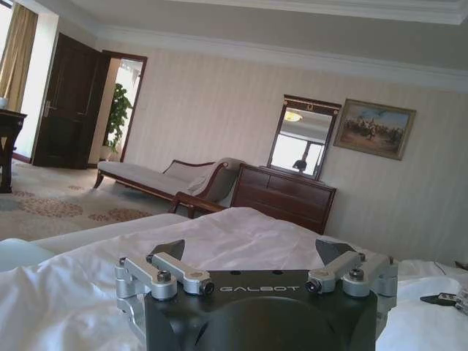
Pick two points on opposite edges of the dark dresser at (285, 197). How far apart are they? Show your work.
True size ~ 110.6 cm
Edge pixels: (238, 182), (330, 211)
Size in the image = sqrt((330 - 238)**2 + (211 - 182)**2) = 96 px
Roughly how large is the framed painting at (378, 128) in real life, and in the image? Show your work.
True size ~ 77.7 cm
Edge pixels: (340, 120), (408, 135)
Size in the image = sqrt((408 - 340)**2 + (135 - 120)**2) = 70 px
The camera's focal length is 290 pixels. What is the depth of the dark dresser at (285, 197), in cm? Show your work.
Depth = focal length * true size / size in the image = 290 * 110.6 / 96 = 334.1 cm
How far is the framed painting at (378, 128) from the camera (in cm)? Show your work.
Depth = focal length * true size / size in the image = 290 * 77.7 / 70 = 321.9 cm
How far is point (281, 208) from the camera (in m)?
3.318
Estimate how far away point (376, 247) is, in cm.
342.2
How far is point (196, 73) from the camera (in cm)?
418.3
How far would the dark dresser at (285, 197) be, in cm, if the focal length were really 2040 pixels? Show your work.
Depth = focal length * true size / size in the image = 2040 * 110.6 / 96 = 2350.2 cm
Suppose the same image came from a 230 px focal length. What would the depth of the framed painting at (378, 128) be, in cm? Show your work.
Depth = focal length * true size / size in the image = 230 * 77.7 / 70 = 255.3 cm
